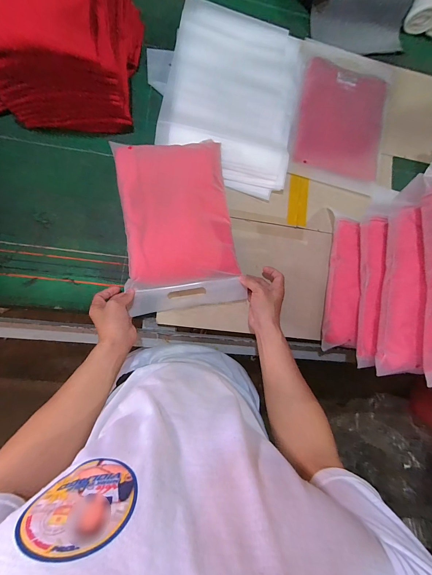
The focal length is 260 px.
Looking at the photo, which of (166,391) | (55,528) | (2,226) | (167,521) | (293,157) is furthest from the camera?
(293,157)

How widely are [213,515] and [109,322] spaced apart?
0.315 metres

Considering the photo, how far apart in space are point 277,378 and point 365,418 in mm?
1349

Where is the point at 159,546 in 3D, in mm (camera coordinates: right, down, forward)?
(-38, 177, 177)

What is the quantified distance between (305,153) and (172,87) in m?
0.340

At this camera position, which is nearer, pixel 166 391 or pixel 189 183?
pixel 166 391

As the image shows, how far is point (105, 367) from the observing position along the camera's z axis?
0.409 m

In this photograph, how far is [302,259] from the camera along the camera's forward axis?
1.992 ft

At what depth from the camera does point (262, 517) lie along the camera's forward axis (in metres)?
0.205

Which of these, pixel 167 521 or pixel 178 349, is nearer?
pixel 167 521

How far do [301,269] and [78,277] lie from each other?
0.488m

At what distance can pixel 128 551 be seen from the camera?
6.66 inches

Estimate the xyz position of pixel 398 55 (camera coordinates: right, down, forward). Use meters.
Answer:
(0.523, -0.667, 0.746)

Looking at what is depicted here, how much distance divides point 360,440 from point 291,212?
4.828 feet

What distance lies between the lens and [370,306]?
0.492 m

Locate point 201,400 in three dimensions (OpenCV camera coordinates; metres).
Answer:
(-0.021, 0.163, 0.376)

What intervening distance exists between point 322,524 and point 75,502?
190 mm

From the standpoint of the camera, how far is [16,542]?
0.166 meters

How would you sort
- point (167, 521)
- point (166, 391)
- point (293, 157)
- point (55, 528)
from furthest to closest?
point (293, 157) → point (166, 391) → point (167, 521) → point (55, 528)

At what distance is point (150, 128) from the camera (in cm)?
58.2

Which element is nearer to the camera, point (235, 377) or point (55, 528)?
point (55, 528)

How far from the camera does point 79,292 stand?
0.535 metres

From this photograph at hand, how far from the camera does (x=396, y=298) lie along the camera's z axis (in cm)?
42.3
